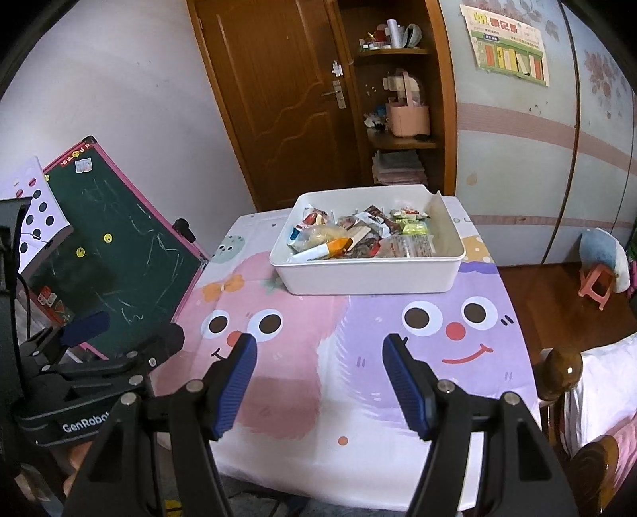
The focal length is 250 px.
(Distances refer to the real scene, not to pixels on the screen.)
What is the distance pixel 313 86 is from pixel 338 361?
151.2 centimetres

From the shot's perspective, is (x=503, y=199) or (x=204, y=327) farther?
(x=503, y=199)

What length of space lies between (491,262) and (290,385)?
42.4 centimetres

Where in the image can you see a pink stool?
[595, 284]

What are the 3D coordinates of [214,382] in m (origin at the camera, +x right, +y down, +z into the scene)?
(-0.040, 0.042, 0.080)

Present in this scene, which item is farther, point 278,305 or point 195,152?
point 195,152

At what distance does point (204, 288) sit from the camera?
0.52 meters

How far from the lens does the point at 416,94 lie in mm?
773

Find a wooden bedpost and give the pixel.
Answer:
(561, 370)

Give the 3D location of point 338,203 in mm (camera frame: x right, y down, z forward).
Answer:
(44, -163, 547)

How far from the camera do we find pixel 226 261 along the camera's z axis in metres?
0.58

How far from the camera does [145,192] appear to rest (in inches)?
32.78

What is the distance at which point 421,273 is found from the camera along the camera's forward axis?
13.57 inches

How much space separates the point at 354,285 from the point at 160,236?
2.199ft

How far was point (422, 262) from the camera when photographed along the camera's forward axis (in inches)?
12.87

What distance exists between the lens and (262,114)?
1322mm

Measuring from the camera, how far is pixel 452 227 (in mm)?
367

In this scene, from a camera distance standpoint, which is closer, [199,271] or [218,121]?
[199,271]

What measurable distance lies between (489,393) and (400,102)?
120.5cm

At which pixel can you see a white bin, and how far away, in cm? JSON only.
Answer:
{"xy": [366, 280], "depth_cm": 37.7}
